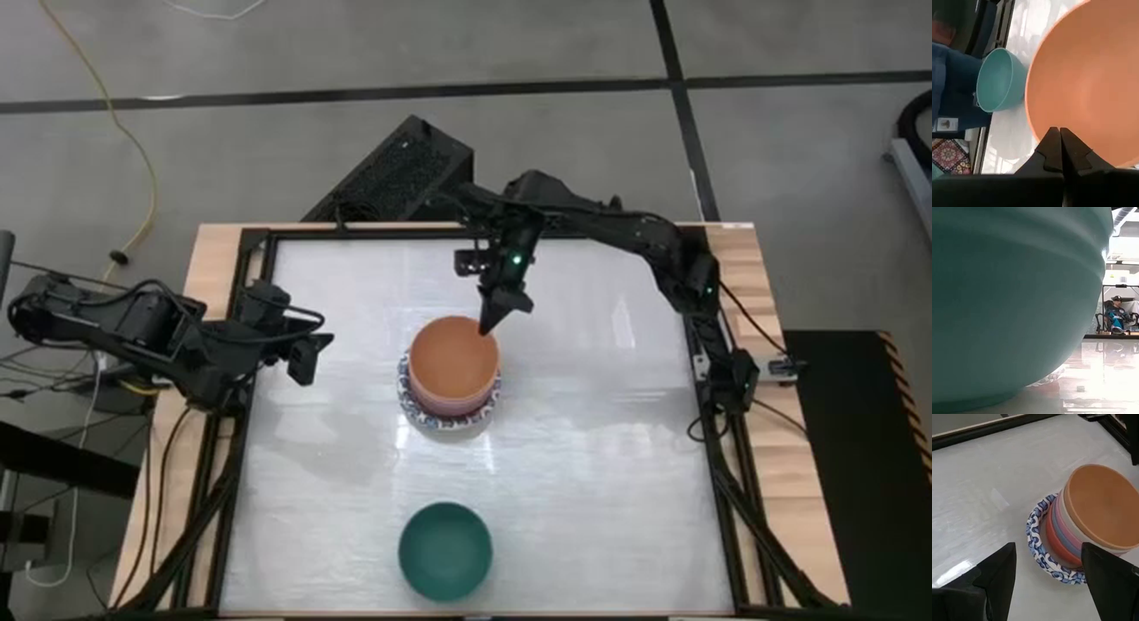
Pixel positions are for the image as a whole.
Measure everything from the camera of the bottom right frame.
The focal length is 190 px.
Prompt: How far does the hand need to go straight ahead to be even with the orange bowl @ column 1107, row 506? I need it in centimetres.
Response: 22.9 centimetres

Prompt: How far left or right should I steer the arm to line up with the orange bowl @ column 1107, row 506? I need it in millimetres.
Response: right by 128 millimetres

